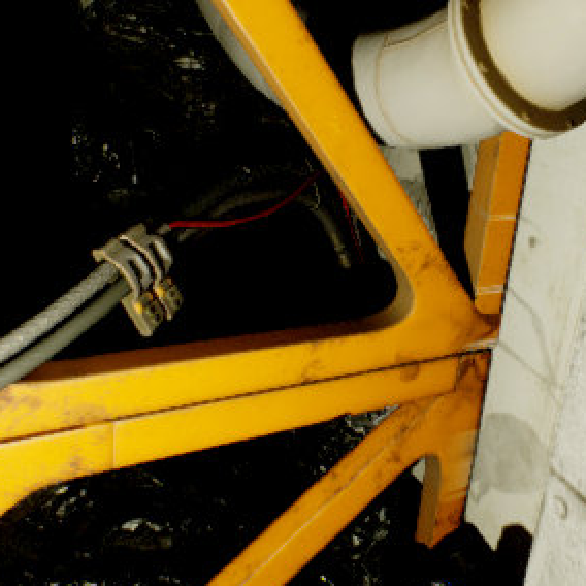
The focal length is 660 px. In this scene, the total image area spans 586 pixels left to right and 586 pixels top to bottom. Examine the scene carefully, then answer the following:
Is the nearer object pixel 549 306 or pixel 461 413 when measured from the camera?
pixel 549 306

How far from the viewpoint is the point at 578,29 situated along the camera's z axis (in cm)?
160

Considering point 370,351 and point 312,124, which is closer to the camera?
point 312,124

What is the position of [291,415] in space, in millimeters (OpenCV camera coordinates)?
(21, 497, 2867)

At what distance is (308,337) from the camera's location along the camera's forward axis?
9.18ft

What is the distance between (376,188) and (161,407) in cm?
114

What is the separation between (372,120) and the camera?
2.44 metres

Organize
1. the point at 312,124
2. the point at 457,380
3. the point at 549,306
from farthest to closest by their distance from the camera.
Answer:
1. the point at 457,380
2. the point at 549,306
3. the point at 312,124

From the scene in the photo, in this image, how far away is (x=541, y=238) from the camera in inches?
109

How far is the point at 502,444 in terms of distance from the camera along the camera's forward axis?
3214 mm

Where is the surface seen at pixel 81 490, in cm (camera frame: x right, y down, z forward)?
(-115, 110, 426)

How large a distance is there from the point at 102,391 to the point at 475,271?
5.26 feet

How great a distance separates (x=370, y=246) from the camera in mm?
4333

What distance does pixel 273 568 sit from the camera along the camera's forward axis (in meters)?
3.18

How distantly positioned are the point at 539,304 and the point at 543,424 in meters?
0.55

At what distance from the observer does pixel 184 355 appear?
2631mm

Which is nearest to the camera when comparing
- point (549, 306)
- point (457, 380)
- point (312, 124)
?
point (312, 124)

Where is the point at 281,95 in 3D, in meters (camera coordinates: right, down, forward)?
(-0.03, -0.71, 2.37)

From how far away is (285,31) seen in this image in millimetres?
2205

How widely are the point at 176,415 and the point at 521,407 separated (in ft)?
5.05

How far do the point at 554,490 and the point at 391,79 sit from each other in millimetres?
1561

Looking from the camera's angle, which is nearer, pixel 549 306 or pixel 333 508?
pixel 549 306

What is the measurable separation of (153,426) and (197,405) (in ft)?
0.53
